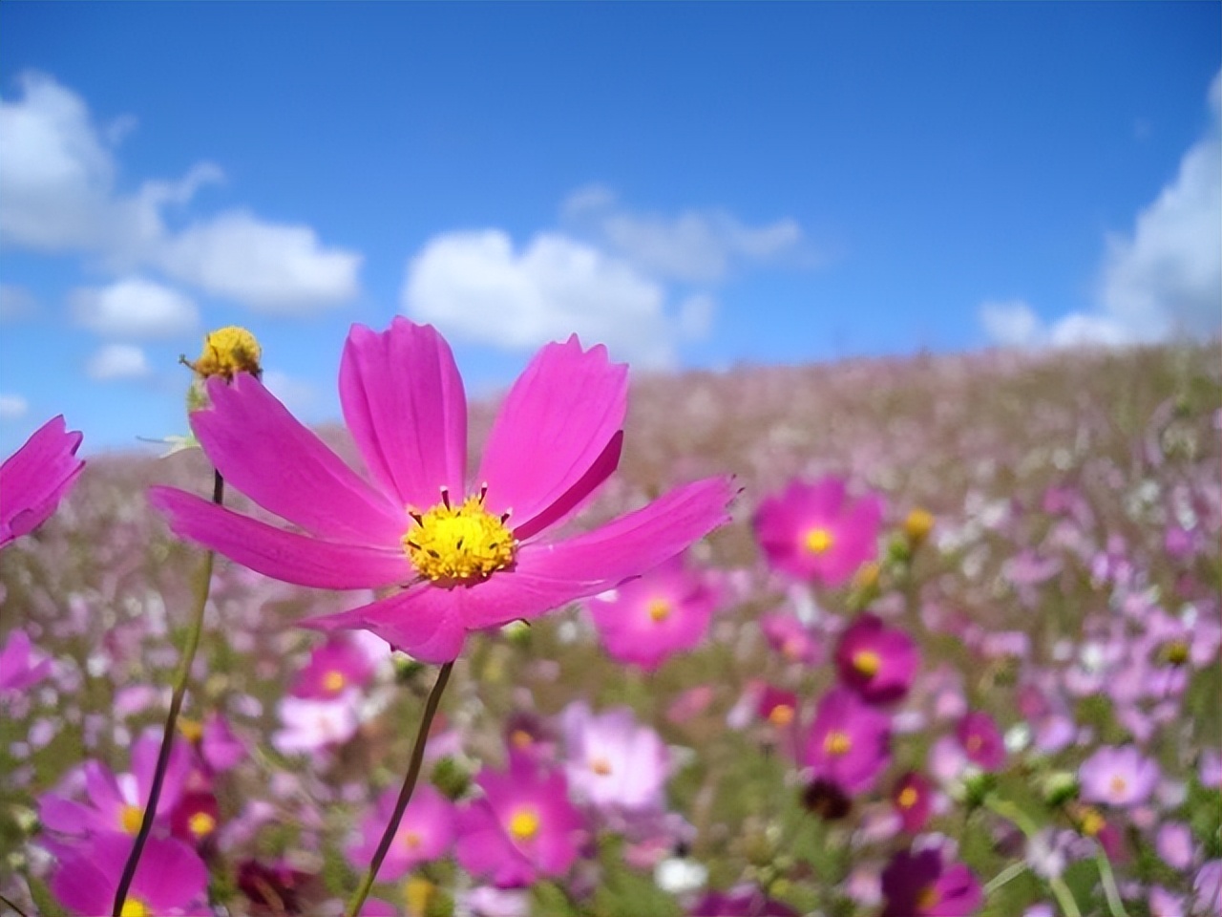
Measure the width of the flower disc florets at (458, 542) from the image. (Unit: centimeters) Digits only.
1.5
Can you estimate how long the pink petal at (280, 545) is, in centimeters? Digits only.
3.1
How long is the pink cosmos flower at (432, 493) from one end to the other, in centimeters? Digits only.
7.4
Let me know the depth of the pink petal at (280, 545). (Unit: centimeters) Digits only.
19.4
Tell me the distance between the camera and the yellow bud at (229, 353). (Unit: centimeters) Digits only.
20.5
